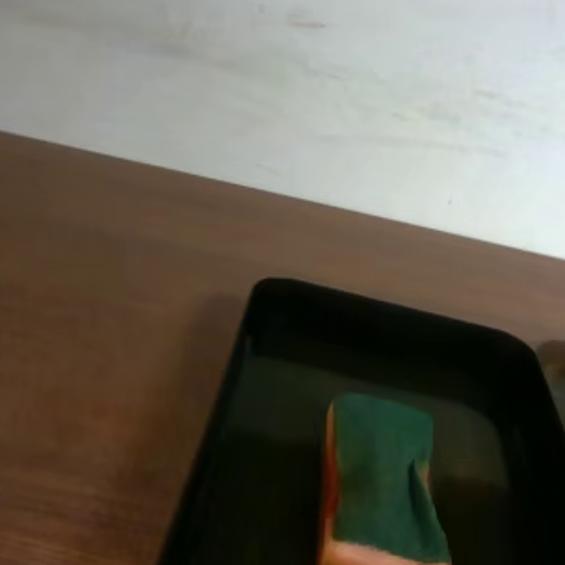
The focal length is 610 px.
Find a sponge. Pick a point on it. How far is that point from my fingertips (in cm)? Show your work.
Where the fingertips would meet: at (282, 473), depth ≈ 9.5 cm
Sponge: at (385, 493), depth ≈ 27.9 cm
Forward = object depth - fingertip depth = 27.9 - 9.5 = 18.4 cm
Right of the fingertips ≈ 4.6 cm
Down from the fingertips ≈ 7.5 cm
Total distance = √(forward² + right² + down²) = √(18.4² + 4.6² + 7.5²) = 20.4 cm
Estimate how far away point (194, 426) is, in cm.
33.1
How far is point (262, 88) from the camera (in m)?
0.59
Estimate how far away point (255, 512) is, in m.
0.29
